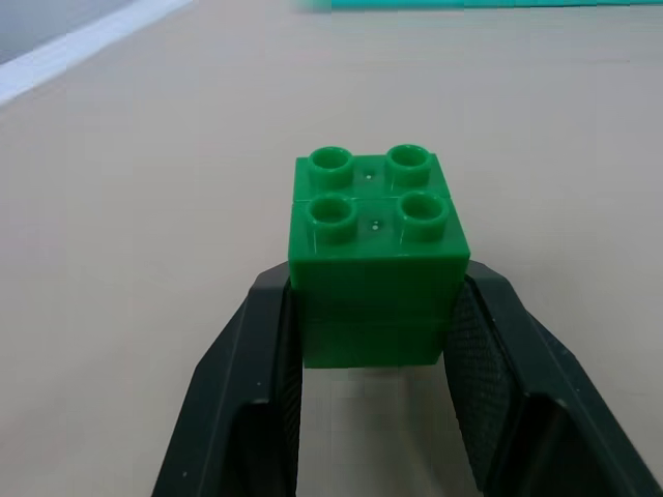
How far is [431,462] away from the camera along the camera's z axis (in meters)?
0.085

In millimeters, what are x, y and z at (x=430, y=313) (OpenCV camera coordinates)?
(19, 13, 81)

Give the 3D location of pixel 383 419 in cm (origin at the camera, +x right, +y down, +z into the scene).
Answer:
(1.1, 3.8, 9.1)

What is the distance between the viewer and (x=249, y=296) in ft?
0.245

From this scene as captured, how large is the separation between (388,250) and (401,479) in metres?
0.050

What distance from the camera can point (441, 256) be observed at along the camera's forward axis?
2.77 inches

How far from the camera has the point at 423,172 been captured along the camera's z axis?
0.083m

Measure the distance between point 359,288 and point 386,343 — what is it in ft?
0.064

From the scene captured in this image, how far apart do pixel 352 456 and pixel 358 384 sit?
0.015 metres

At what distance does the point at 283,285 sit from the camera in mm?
78

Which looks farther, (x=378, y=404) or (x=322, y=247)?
(x=378, y=404)

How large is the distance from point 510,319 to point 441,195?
28mm

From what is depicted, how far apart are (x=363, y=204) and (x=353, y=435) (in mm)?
51

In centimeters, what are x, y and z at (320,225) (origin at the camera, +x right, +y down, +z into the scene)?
(-0.2, -0.4, 7.2)

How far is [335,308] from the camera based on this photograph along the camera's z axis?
3.14 inches

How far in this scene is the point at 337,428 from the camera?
91mm

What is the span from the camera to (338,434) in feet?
0.296

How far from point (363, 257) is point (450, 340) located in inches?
1.15

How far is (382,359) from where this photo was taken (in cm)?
9.4
